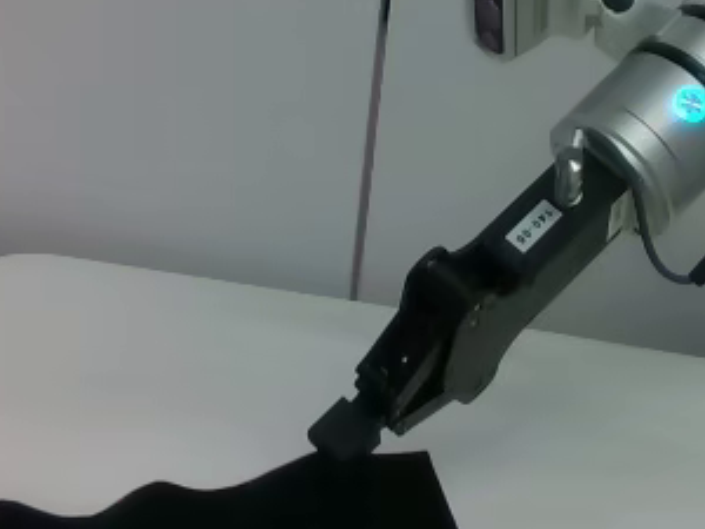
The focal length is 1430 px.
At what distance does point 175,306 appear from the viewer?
0.75 meters

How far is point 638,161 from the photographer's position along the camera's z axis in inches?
18.04

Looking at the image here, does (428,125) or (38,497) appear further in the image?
(428,125)

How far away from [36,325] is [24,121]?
16.9 centimetres

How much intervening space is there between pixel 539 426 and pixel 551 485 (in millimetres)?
60

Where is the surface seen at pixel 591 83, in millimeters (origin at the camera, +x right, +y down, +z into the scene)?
(127, -97, 757)

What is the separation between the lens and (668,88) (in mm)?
468

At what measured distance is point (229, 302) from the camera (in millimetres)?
766

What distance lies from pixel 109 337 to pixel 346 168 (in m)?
0.17

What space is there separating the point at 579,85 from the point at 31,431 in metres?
0.34

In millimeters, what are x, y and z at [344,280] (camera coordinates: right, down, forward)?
(-5, 9, 810)

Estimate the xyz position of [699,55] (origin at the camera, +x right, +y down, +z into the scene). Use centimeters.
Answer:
(11.6, -7.0, 47.1)

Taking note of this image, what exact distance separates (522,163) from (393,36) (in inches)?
3.88

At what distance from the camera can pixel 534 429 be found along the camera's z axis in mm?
631

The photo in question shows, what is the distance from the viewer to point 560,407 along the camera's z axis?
2.163 ft

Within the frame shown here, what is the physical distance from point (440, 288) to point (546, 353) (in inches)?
11.11

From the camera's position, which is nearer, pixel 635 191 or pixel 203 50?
pixel 635 191

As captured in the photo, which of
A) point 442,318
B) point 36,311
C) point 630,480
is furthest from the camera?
point 36,311

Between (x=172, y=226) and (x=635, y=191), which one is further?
(x=172, y=226)

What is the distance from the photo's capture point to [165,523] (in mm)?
506

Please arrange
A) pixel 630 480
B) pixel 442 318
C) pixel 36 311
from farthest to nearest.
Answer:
pixel 36 311
pixel 630 480
pixel 442 318

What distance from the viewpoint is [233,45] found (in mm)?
790

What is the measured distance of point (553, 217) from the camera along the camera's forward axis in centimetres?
46.5
